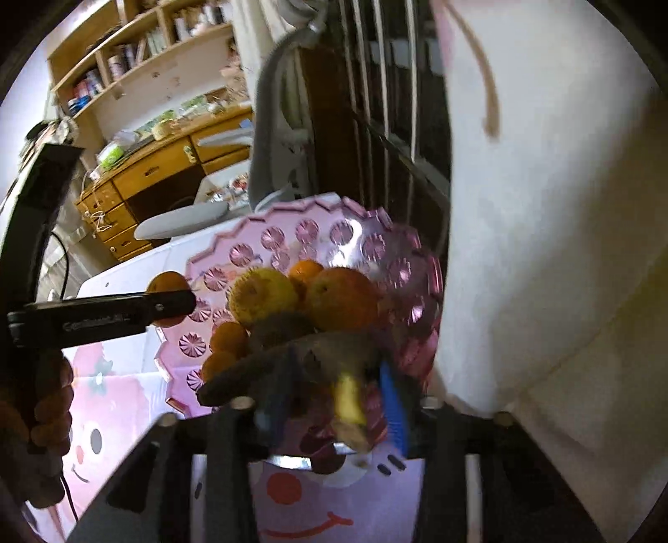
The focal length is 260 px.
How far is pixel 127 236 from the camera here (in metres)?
1.061

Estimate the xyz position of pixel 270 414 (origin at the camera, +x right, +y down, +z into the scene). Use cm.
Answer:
(-2.0, 4.0, 7.2)

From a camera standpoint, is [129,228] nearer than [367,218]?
No

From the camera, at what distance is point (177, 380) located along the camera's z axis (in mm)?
181

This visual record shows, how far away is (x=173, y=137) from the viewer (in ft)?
2.584

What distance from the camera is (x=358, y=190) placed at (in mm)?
837

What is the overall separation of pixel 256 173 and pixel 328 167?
0.398 metres

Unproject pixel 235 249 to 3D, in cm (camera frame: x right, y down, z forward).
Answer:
(-11.9, -4.6, 28.6)

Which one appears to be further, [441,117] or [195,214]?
[195,214]

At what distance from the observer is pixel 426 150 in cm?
32.7

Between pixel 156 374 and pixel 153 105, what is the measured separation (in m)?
1.651

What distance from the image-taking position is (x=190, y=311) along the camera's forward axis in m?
0.166

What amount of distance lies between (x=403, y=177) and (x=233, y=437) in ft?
1.476

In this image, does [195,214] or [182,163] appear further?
[182,163]

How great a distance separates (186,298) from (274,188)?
0.443m

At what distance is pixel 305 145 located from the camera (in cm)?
62.1

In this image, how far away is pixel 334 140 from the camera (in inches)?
28.61
